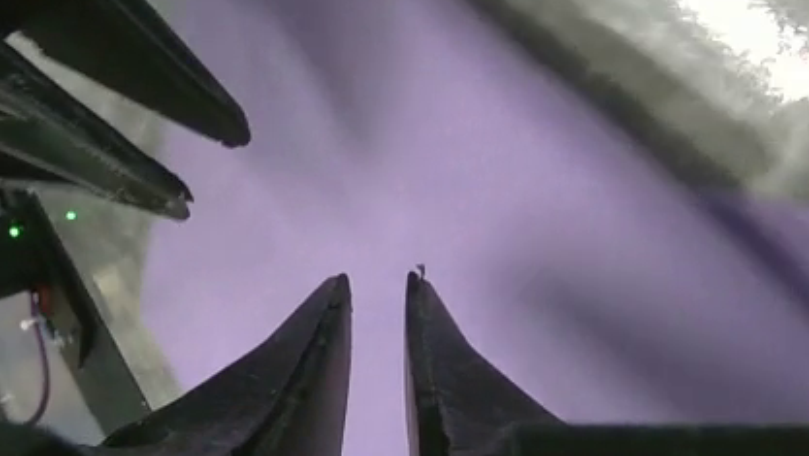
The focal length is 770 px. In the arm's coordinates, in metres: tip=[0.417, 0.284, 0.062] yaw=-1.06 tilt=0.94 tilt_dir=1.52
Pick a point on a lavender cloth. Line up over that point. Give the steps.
Lavender cloth: at (635, 299)
Where the gripper would land: (546, 220)
Offset right in the picture ~ 0.026 m
Offset up in the picture ~ -0.009 m
Picture right, in the arm's axes = (cos(yaw), sin(yaw)) = (cos(-1.06), sin(-1.06)) = (0.489, -0.872)
Picture up, in the arm's axes = (-sin(yaw), cos(yaw)) = (0.872, 0.489)
Move = offset right * picture right + offset up * picture up = 0.026 * (0.489, -0.872) + (-0.009) * (0.872, 0.489) = (0.005, -0.027) m
Goal = tip + move = (0.417, 0.284) + (0.005, -0.027) = (0.422, 0.257) m
Length of the move = sqrt(0.005**2 + (-0.027)**2) = 0.027 m
Lined up already (within 0.02 m)? 0.027 >= 0.02, so no
